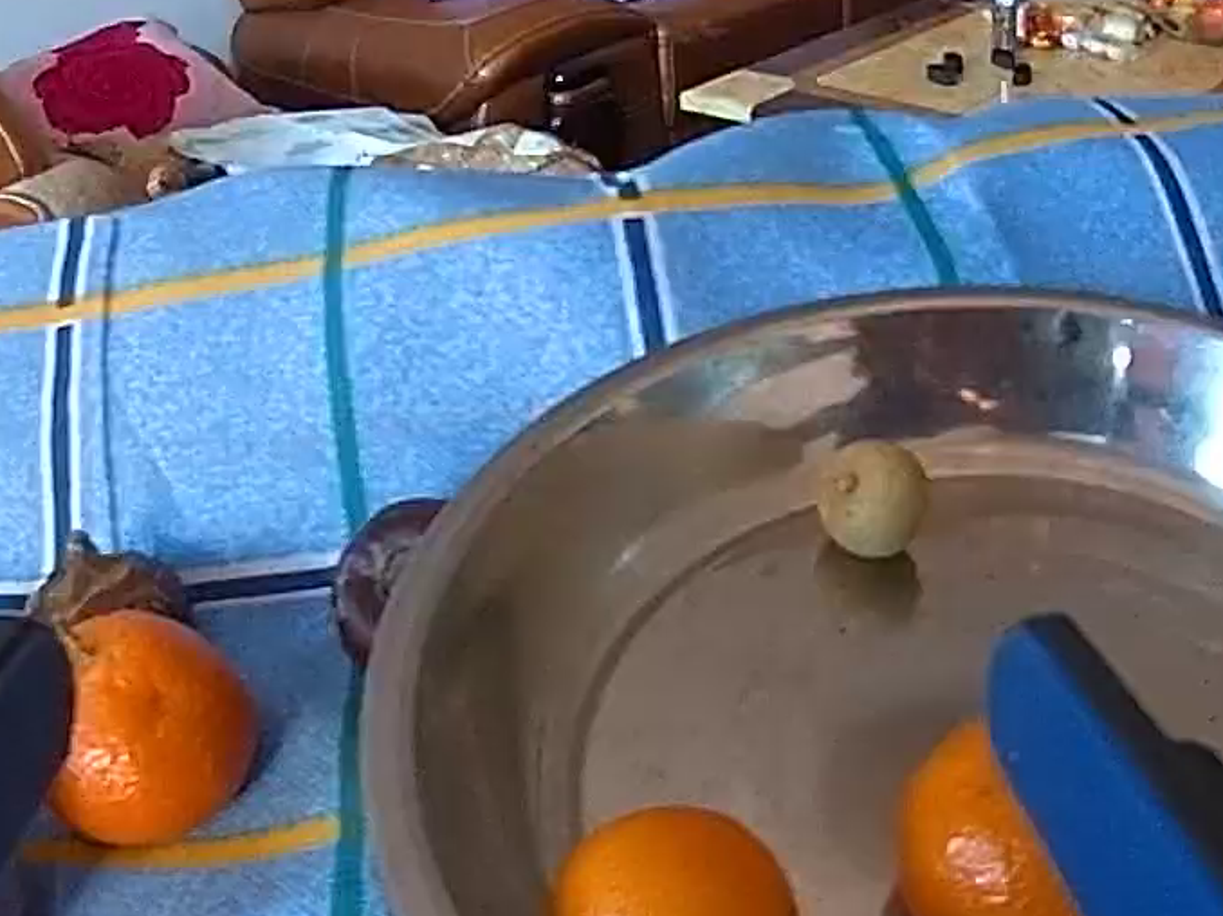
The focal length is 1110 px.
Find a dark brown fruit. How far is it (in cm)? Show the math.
Pixel: (381, 531)
Edge pixels: (339, 639), (409, 498)
Span in pixels = √((409 − 339)² + (639 − 498)²) = 157 px
True span ≈ 3.4 cm
Depth = focal length × true span / span in pixels = 1110 × 3.4 / 157 = 24.0 cm
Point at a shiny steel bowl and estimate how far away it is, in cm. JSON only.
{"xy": [632, 621], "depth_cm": 22.9}
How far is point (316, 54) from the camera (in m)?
2.291
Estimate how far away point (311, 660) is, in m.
0.235
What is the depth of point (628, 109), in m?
2.165
